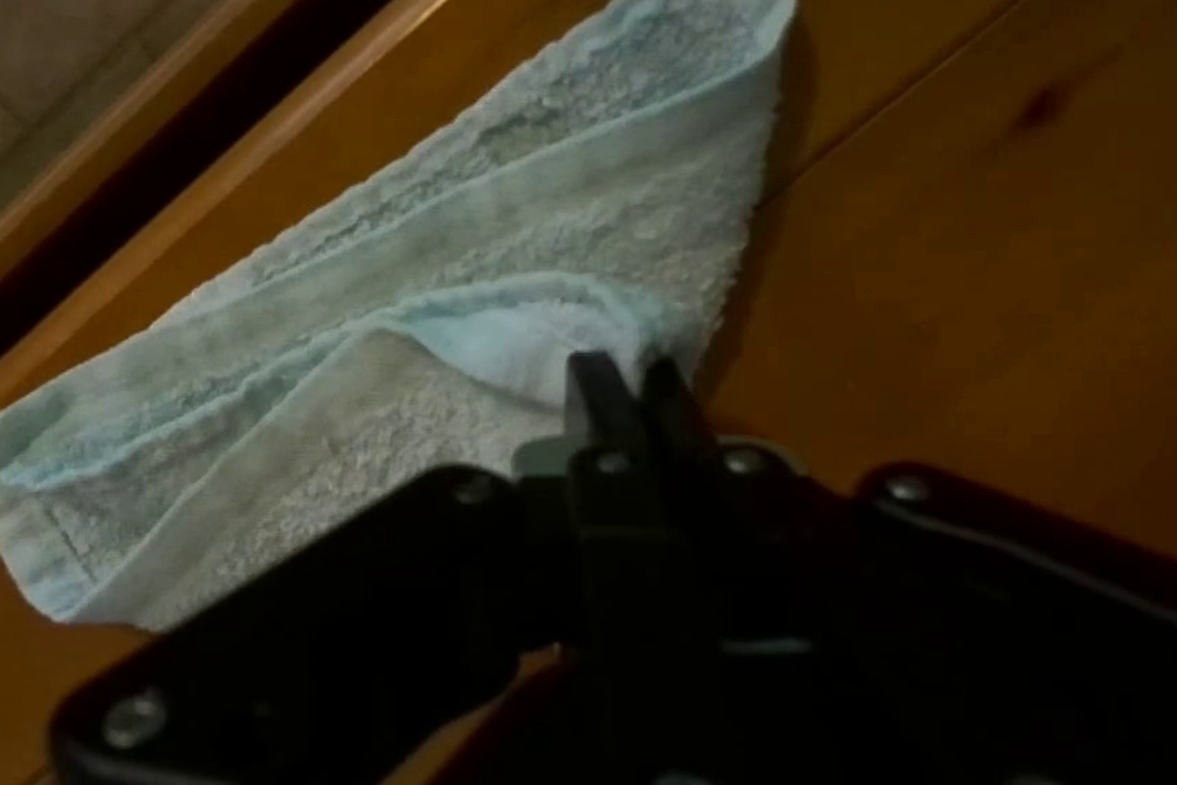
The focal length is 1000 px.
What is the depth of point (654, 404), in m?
0.153
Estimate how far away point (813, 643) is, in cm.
9.5
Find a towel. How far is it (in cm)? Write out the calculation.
Location: (356, 365)
Edge pixels: (36, 608), (777, 89)
Size in pixels = √((777 − 36)² + (608 − 89)²) = 905 px
Real size ≈ 20.3 cm
Depth = focal length × real size ÷ size in pixels = 1000 × 20.3 ÷ 905 = 22.4 cm
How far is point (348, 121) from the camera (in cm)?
22.7
